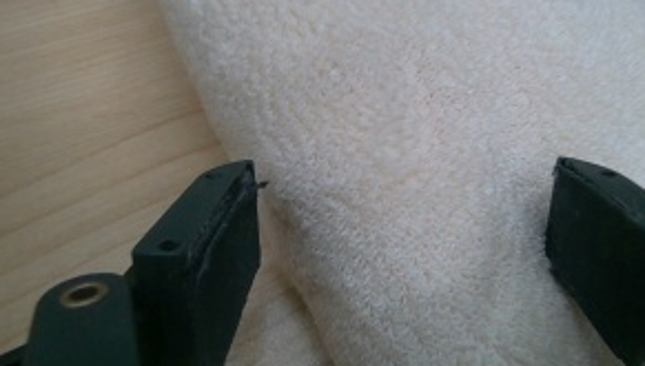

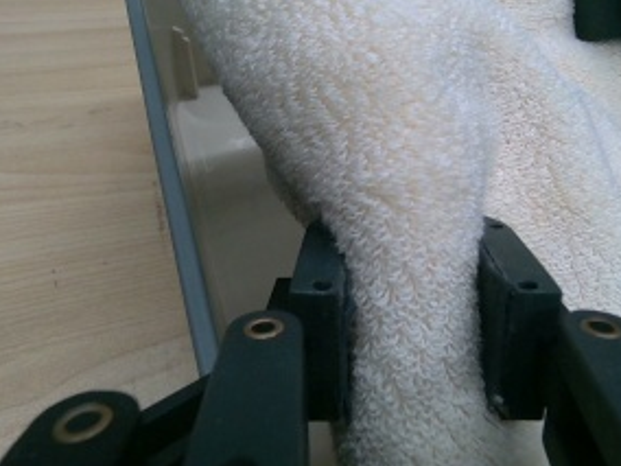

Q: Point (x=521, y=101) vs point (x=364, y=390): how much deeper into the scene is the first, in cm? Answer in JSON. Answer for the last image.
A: {"result_cm": 3.2}
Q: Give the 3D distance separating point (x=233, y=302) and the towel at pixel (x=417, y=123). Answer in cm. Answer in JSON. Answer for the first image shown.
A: {"result_cm": 4.7}
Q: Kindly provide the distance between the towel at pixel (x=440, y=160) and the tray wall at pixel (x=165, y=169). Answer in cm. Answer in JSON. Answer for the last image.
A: {"result_cm": 7.0}
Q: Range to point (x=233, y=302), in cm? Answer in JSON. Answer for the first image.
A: {"result_cm": 8.2}
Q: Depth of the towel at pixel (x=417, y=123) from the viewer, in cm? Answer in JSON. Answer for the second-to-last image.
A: {"result_cm": 9.3}
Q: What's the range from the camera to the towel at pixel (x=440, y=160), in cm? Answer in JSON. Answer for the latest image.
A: {"result_cm": 8.6}
